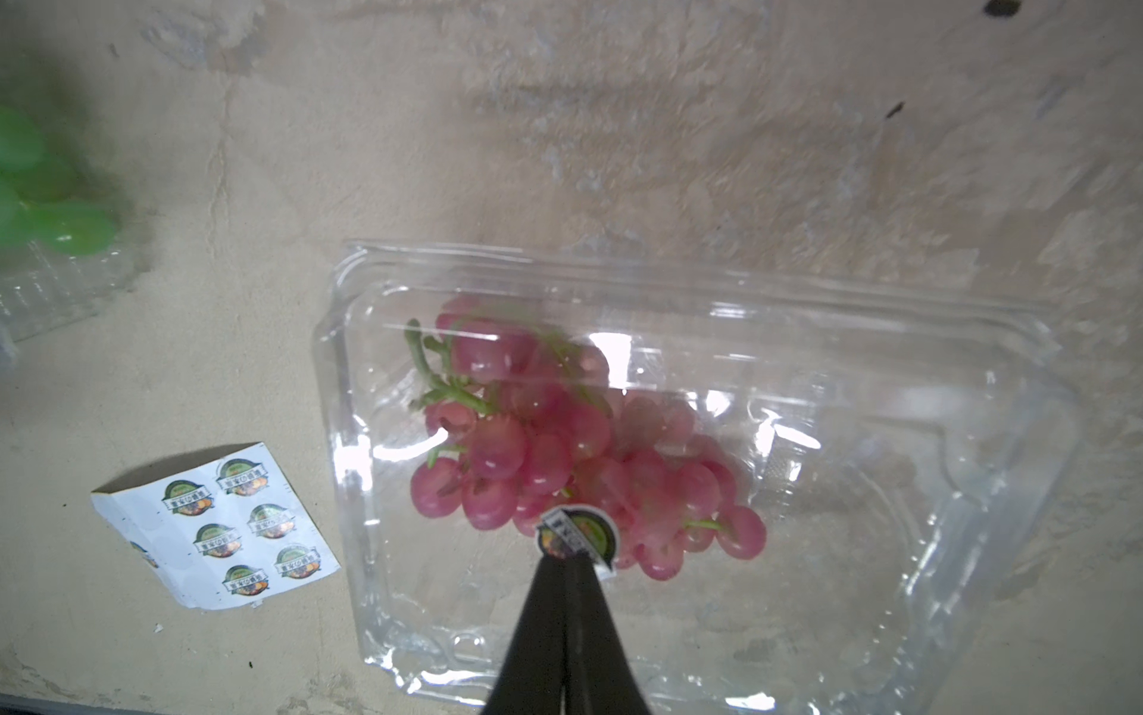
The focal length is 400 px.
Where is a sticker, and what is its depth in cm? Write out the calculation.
Pixel: (577, 529)
Edges: (540, 517), (617, 551)
Size in the image = √((617 − 540)² + (551 − 517)²) = 84 px
Real size ≈ 2.1 cm
Distance from the camera = focal length × real size ÷ size in the image = 400 × 2.1 ÷ 84 = 10.0 cm
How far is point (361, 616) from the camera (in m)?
0.224
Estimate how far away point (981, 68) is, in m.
0.119
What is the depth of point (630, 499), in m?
0.143
